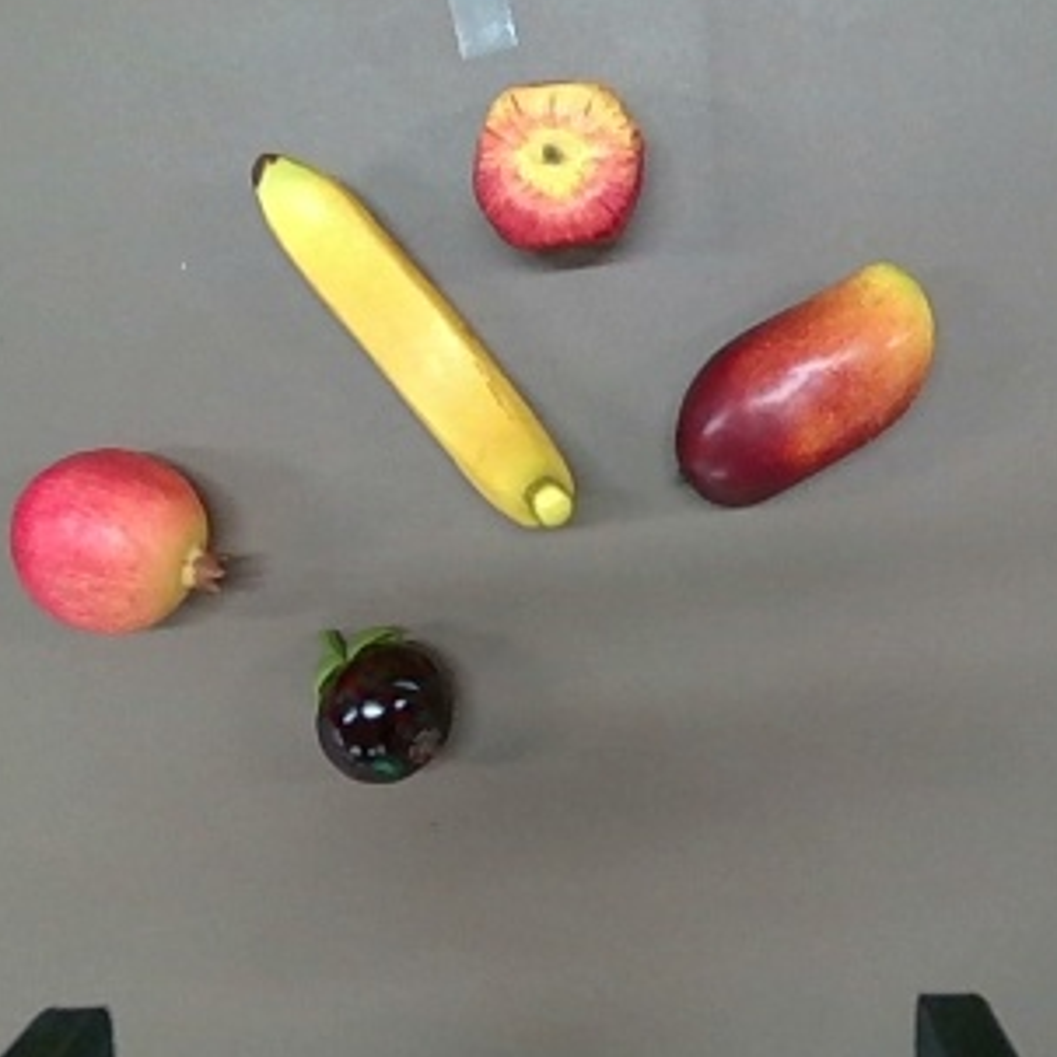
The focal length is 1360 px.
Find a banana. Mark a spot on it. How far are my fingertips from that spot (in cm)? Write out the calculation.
Where the fingertips would meet: at (524, 1031), depth ≈ 16.4 cm
Banana: at (337, 243), depth ≈ 54.4 cm
Forward = object depth - fingertip depth = 54.4 - 16.4 = 38.0 cm
Right of the fingertips ≈ -9.9 cm
Down from the fingertips ≈ -17.3 cm
Straight-line distance = √(forward² + right² + down²) = √(38.0² + (-9.9)² + (-17.3)²) = 42.9 cm
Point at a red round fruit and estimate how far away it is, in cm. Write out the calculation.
Location: (113, 530)
Opposite edges: (23, 584), (198, 496)
Span in pixels = √((198 - 23)² + (584 - 496)²) = 196 px
Physical span ≈ 7.7 cm
Depth = focal length × physical span / span in pixels = 1360 × 7.7 / 196 = 53.4 cm
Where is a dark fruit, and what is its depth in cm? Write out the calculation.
Location: (383, 687)
Opposite edges: (385, 628), (385, 782)
Span in pixels = 782 - 628 = 154 px
Physical span ≈ 6.6 cm
Depth = focal length × physical span / span in pixels = 1360 × 6.6 / 154 = 58.3 cm
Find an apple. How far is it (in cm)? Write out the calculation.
Location: (565, 145)
Opposite edges: (474, 168), (642, 168)
Span in pixels = 642 - 474 = 168 px
Physical span ≈ 6.4 cm
Depth = focal length × physical span / span in pixels = 1360 × 6.4 / 168 = 51.8 cm
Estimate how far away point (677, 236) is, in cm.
57.8
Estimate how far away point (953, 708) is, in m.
0.615
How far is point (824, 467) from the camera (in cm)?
55.4
